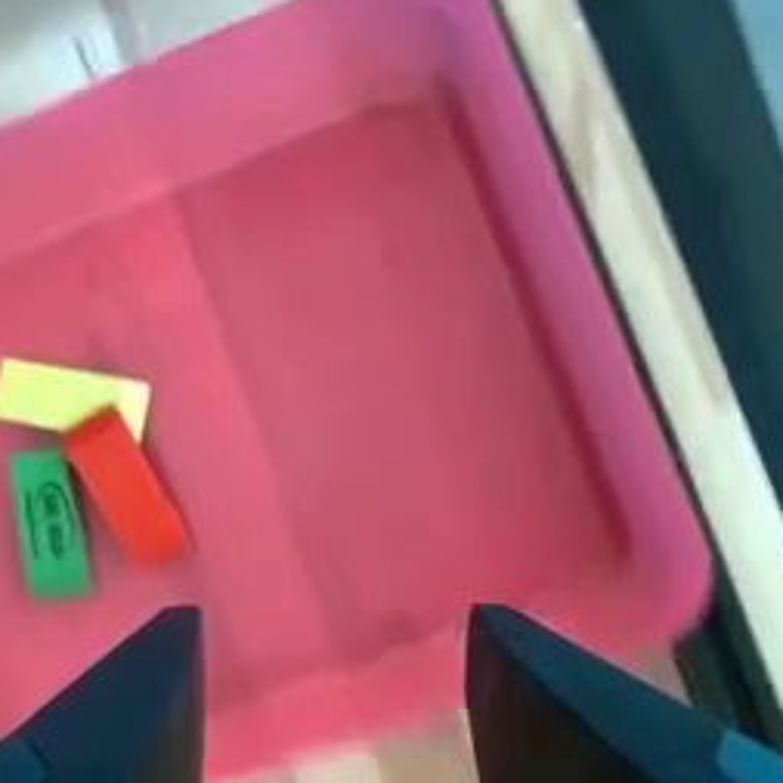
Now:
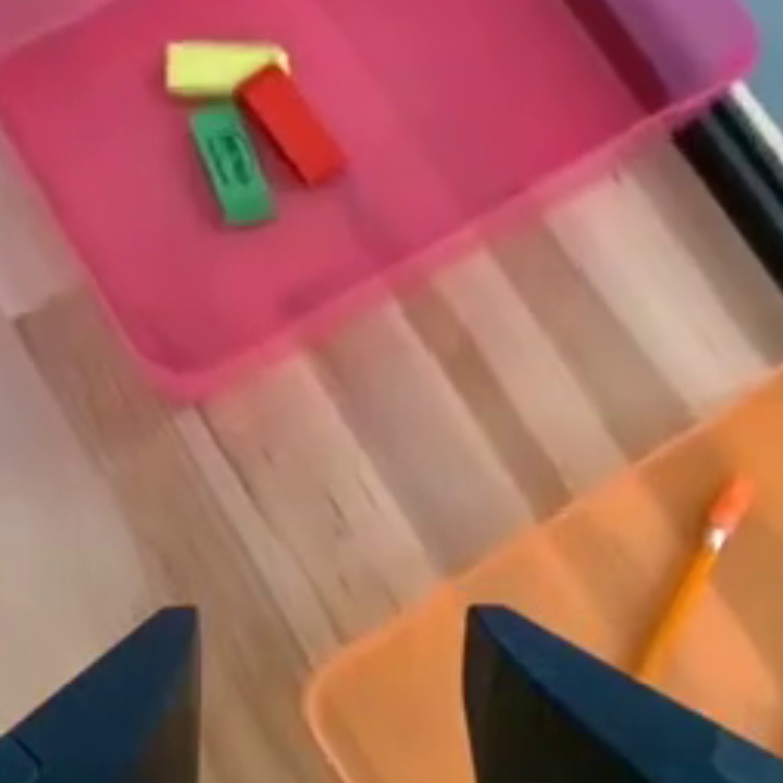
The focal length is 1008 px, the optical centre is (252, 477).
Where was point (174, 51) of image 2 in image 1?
[9, 368]
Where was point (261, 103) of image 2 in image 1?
[88, 461]
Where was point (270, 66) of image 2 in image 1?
[109, 410]
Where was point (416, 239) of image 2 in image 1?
[267, 665]
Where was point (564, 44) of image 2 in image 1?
[526, 419]
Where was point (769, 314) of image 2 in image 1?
out of view
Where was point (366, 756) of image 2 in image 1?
out of view
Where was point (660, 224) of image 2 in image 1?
hidden
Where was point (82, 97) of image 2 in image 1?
out of view
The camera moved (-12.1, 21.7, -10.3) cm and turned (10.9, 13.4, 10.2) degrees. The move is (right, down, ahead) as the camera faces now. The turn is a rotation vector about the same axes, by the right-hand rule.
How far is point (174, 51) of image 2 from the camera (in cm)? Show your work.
Match in image 1: (9, 368)
Lens distortion: small
Corrected for the turn = (9, 368) rotated by (-10.9, -13.4, -10.2) degrees = (-260, 631)
Disparity in y = 631 − 51 = 580 px
Pixels from centre = 631 − 477 = 154 px
Depth = (focal length × move down − pixels from centre × move ahead) ÷ disparity = (1008 × 21.7 − 154 × (-10.3)) ÷ 580 = (21873.6 − (-1586.2)) ÷ 580 = 23459.8 ÷ 580 = 40.4 cm
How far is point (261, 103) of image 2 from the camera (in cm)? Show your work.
Match in image 1: (88, 461)
Lens distortion: small
Corrected for the turn = (88, 461) rotated by (-10.9, -13.4, -10.2) degrees = (-156, 715)
Disparity in y = 715 − 103 = 612 px
Pixels from centre = 715 − 477 = 238 px
Depth = (focal length × move down − pixels from centre × move ahead) ÷ disparity = (1008 × 21.7 − 238 × (-10.3)) ÷ 612 = (21873.6 − (-2451.4)) ÷ 612 = 24325 ÷ 612 = 39.7 cm
